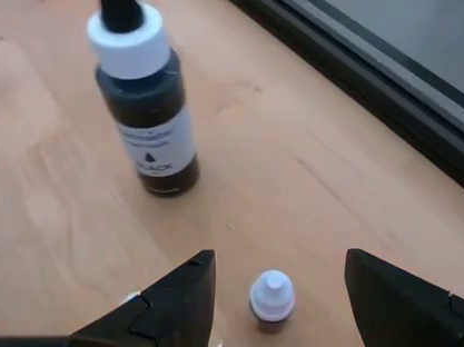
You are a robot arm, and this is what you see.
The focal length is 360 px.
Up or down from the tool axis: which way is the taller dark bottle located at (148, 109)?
up
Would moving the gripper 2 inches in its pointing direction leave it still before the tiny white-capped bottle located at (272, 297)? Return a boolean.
false
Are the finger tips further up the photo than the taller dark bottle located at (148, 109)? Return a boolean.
false
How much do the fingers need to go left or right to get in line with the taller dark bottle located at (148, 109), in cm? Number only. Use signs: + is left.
5
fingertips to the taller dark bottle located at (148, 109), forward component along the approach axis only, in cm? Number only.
5
